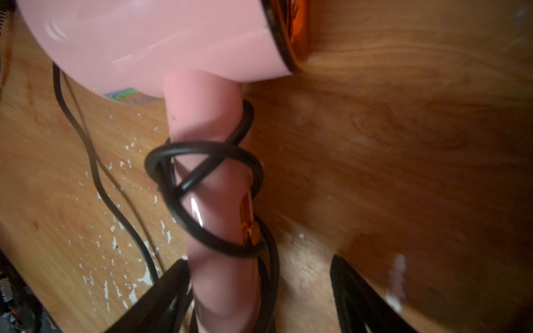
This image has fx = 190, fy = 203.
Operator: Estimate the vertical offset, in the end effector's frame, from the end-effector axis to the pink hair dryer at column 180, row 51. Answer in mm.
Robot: 91 up
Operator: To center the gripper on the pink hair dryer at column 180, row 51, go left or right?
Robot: left
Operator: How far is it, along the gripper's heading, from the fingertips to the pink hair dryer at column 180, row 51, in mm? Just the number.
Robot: 13
